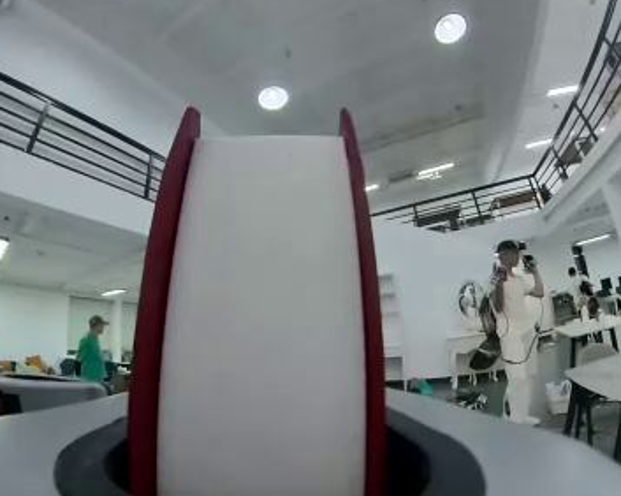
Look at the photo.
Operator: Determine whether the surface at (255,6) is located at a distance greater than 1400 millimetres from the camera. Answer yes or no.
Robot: Yes.
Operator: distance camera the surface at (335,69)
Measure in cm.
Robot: Approximately 495.8 centimetres.
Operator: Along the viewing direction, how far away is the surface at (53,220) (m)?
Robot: Approximately 2.059 metres.
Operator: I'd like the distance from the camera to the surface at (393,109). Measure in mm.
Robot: Approximately 6172 millimetres.
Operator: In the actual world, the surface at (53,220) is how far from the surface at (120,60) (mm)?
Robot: Approximately 3265 millimetres.
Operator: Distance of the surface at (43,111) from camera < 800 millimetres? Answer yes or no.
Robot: No.
